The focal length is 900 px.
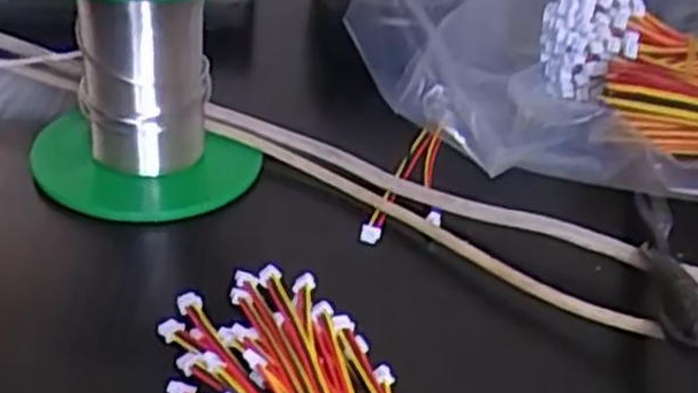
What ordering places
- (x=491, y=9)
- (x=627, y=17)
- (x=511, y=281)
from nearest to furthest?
1. (x=511, y=281)
2. (x=627, y=17)
3. (x=491, y=9)

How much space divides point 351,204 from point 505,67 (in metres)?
0.10

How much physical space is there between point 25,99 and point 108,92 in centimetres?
6.6

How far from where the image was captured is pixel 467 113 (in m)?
0.30

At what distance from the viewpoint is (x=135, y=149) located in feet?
0.90

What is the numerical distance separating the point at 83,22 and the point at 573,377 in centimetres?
17.0

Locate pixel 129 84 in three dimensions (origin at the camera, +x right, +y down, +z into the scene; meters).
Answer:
(-0.061, -0.031, 0.259)

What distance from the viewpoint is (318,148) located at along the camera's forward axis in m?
0.29

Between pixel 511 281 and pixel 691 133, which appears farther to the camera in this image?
pixel 691 133

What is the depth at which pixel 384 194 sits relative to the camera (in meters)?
0.28

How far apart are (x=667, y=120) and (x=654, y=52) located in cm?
3.3

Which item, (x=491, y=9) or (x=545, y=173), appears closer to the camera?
(x=545, y=173)

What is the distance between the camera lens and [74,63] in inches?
11.91

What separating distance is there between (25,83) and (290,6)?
0.18 metres

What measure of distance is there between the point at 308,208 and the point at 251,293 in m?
0.06

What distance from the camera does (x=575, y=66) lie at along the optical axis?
0.32 meters

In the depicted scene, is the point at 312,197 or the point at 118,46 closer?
the point at 118,46

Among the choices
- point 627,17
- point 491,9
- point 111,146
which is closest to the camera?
point 111,146

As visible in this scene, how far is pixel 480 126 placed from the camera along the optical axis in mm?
302

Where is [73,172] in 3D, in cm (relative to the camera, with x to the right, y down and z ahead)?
(-8.3, -0.7, 28.0)

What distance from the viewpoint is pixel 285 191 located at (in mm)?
295

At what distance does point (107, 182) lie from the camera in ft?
0.91

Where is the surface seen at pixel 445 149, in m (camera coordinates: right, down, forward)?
(0.032, -0.016, 0.297)
